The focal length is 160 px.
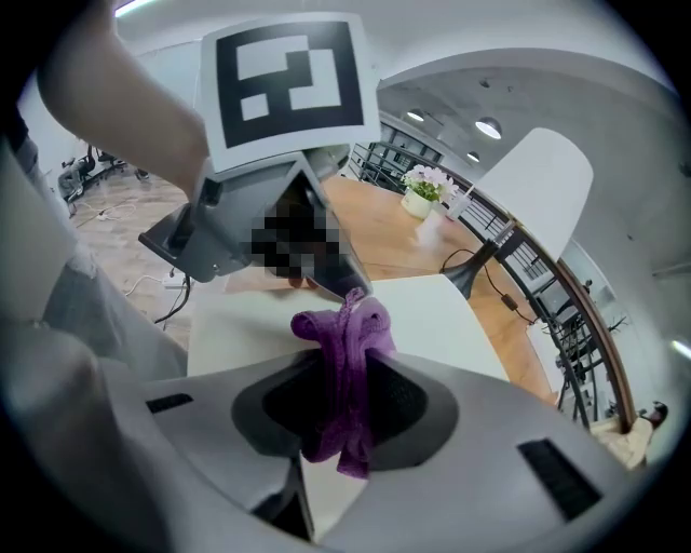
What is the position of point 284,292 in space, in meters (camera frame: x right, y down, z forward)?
(-0.058, 0.019, 0.142)

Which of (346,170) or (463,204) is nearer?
(463,204)

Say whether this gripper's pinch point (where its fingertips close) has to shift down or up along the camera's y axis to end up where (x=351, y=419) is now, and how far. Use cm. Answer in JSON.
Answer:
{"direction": "down", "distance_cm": 3.9}

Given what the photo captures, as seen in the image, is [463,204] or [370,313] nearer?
[370,313]

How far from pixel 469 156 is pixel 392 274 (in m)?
6.470

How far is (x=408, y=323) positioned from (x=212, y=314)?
0.184m

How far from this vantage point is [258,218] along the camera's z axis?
0.201 feet

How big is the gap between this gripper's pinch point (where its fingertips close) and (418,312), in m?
0.112

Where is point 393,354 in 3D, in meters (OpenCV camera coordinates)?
(0.028, 0.053, 0.094)

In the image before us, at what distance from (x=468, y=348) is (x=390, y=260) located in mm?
216

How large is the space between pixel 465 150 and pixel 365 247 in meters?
6.421

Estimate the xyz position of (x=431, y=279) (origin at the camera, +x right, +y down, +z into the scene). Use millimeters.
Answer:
(125, 11, 230)

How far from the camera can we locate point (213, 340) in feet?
0.311

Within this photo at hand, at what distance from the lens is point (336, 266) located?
4.09 inches

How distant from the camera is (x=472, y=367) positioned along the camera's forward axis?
0.474 ft

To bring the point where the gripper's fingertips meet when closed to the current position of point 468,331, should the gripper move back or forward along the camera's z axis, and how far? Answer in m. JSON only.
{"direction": "forward", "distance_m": 0.073}

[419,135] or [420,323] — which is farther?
[419,135]

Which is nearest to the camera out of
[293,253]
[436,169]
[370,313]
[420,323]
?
[293,253]

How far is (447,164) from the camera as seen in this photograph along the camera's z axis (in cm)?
450.7

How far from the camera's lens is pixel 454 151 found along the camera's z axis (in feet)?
13.381

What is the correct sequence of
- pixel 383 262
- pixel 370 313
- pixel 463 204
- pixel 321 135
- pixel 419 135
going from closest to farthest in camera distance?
pixel 321 135 → pixel 370 313 → pixel 383 262 → pixel 463 204 → pixel 419 135

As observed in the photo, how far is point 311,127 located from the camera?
0.146 ft

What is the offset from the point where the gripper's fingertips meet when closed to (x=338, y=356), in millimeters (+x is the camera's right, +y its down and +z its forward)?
(1, 2, -9)

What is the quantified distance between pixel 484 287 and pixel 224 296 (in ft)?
1.936

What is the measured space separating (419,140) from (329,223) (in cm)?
645.0

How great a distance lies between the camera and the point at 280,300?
13.5 centimetres

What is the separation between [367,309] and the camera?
11.0cm
